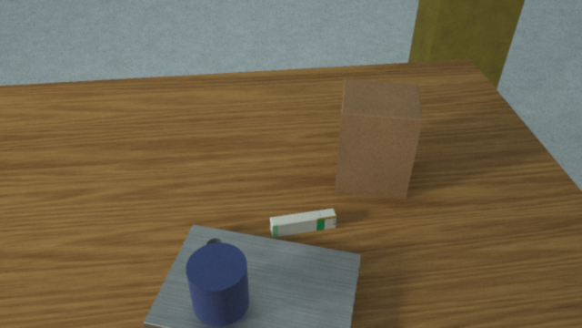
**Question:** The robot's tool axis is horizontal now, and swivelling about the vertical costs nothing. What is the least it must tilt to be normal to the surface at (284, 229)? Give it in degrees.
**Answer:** 1°

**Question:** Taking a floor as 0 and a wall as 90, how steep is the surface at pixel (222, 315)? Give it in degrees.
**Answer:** 90°

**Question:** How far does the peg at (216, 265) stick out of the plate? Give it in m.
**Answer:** 0.04 meters

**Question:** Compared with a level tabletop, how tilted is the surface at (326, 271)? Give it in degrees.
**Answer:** 0°

